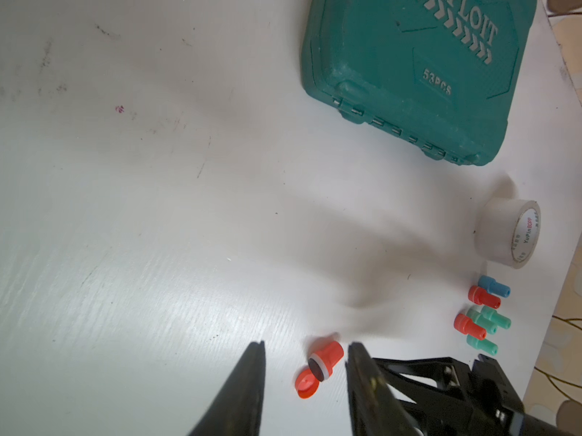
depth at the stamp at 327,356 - 255 millimetres.
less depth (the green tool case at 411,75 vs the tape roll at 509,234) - The green tool case.
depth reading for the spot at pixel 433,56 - 198 millimetres.
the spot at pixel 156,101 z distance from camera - 171 millimetres.
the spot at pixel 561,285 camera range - 559 millimetres.
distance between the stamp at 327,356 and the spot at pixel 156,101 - 261 millimetres.
